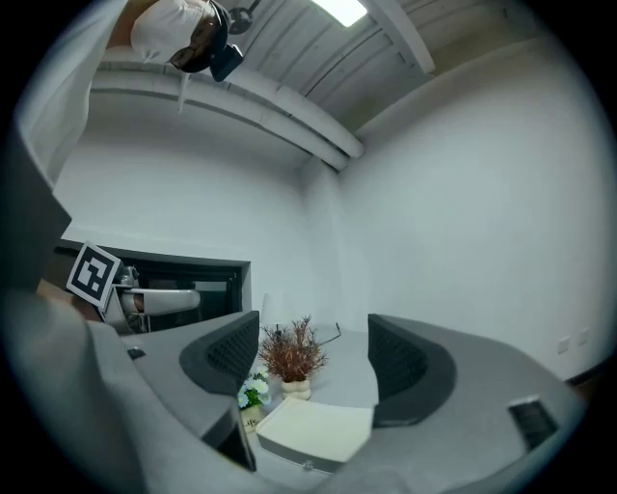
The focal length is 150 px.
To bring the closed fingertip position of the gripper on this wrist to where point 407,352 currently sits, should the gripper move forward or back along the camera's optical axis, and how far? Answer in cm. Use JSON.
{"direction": "back", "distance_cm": 5.9}

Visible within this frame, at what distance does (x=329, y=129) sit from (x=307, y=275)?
1288 millimetres

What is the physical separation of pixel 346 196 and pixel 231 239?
1.101 m

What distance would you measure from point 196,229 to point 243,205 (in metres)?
0.417

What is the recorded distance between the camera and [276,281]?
1.118 metres

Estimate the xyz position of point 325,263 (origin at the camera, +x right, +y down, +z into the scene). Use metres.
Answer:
(0.131, 0.171, 1.262)

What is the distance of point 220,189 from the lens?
102.0 cm

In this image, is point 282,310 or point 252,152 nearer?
point 282,310

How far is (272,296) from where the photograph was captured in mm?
774

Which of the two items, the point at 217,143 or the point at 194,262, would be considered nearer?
the point at 194,262

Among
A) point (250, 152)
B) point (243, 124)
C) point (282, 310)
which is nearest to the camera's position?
point (282, 310)

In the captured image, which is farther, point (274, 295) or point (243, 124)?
point (243, 124)

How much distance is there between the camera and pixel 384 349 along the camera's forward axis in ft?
0.211

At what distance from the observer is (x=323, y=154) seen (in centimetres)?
127.3

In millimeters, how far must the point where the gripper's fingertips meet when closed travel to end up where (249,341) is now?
44

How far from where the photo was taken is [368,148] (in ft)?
3.890

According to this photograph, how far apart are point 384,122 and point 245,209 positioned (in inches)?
59.47

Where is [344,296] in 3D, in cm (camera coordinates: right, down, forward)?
(26.1, 39.9, 105.7)

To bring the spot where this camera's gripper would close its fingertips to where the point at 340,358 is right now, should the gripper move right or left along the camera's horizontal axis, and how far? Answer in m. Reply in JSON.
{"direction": "right", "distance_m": 0.157}

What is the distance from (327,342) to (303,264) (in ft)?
2.275

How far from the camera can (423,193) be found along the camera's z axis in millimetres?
838

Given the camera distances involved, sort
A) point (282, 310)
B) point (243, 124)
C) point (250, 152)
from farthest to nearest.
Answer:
point (250, 152), point (243, 124), point (282, 310)

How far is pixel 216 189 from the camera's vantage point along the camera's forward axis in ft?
3.284

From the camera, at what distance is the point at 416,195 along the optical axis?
2.872 ft

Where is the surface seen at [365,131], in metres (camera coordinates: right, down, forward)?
(0.545, -1.109, 1.168)

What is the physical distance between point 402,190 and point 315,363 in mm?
1183

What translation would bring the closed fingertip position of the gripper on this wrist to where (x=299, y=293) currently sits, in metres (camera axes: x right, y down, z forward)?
(-0.089, 0.374, 1.110)
